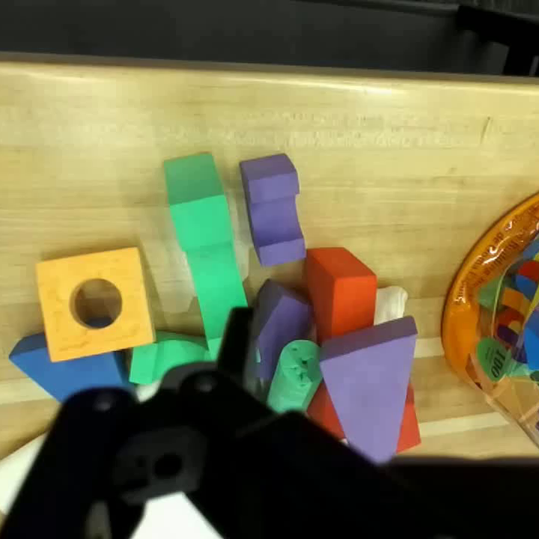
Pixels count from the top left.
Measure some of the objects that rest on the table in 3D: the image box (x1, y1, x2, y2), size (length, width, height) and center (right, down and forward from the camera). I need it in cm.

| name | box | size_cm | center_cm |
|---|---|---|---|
| purple curved block | [240, 154, 305, 267] | [8.2, 3.8, 5.0] | [0.1, -4.9, 42.2] |

